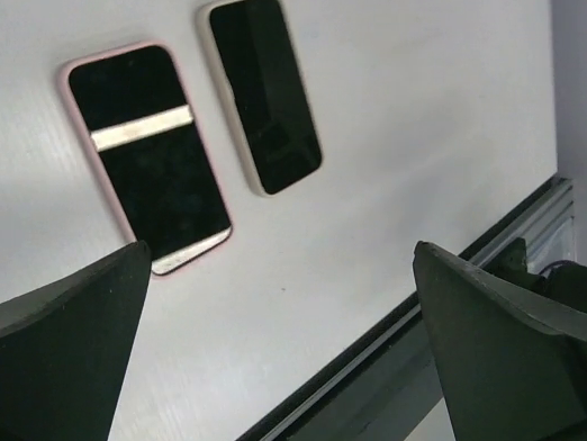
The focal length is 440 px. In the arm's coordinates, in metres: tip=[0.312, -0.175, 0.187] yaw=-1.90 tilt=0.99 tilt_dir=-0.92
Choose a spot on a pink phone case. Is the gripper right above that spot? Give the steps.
Pink phone case: pixel (64, 89)
Spot straight below the gripper: (111, 204)
Gap right in the picture ≈ -0.025 m
Gap up in the picture ≈ 0.069 m
Picture right, in the arm's axes = (cos(yaw), sin(yaw)) = (cos(-1.90), sin(-1.90)) = (-0.323, -0.946)
Picture up, in the arm's axes = (-sin(yaw), cos(yaw)) = (0.946, -0.323)
Move = gap right × picture right + gap up × picture up = -0.025 × (-0.323, -0.946) + 0.069 × (0.946, -0.323) = (0.073, 0.001) m
Target = tip + move = (0.312, -0.175) + (0.073, 0.001) = (0.385, -0.174) m
Distance to move = √(0.073² + 0.001²) = 0.073 m
Lined up (within 0.02 m)? 0.073 ≥ 0.02, so no
